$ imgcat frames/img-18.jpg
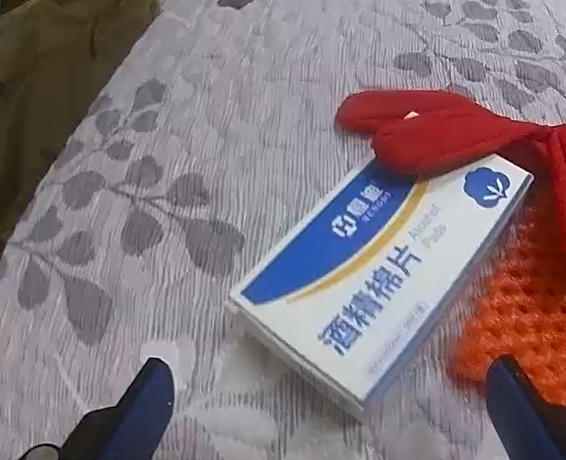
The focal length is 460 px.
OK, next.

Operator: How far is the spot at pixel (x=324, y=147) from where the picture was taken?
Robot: approx. 212 millimetres
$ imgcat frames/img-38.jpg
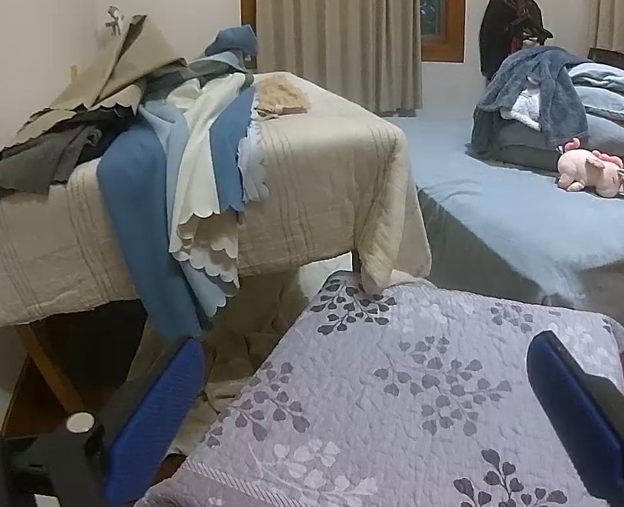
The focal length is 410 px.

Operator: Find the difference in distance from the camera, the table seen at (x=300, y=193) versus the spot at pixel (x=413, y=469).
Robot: approx. 301 millimetres
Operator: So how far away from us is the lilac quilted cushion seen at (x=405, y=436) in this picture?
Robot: approx. 499 millimetres
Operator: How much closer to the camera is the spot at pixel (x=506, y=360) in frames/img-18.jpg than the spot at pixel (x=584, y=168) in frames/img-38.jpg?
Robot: 1117 millimetres
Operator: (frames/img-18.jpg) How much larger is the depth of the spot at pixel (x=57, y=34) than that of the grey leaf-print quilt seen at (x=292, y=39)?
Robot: approx. 1030 millimetres
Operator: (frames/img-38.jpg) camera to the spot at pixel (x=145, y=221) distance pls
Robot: approx. 654 millimetres
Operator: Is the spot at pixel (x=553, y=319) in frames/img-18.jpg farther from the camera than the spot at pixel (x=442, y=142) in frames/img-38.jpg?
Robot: no
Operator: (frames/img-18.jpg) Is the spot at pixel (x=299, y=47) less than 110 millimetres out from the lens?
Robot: no
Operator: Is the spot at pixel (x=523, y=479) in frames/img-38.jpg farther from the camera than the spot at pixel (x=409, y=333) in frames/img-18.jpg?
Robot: yes
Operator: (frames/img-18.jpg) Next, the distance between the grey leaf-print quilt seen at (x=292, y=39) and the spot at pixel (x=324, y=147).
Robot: approx. 96 millimetres
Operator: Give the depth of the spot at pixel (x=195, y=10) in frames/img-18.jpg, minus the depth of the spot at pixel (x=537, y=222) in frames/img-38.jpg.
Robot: -760 millimetres
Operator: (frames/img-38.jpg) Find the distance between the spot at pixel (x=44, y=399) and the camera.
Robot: approx. 1100 millimetres
